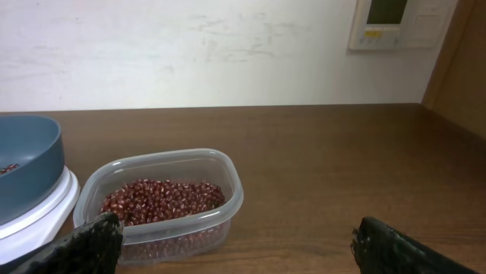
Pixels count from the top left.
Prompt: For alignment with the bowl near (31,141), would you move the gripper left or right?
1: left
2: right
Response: 1

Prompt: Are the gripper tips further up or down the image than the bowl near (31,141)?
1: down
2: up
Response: 1

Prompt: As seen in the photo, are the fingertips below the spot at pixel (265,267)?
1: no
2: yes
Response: 1

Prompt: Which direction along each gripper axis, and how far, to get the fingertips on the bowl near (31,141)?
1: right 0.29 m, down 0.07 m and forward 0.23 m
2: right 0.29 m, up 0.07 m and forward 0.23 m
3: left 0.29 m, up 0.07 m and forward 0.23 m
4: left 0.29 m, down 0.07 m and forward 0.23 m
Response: 4

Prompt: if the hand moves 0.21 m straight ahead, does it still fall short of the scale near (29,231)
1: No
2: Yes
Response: 1

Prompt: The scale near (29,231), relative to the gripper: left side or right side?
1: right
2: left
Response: 2

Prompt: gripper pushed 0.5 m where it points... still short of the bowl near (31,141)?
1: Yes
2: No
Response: 2

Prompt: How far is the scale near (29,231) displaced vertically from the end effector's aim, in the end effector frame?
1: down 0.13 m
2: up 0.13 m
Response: 1

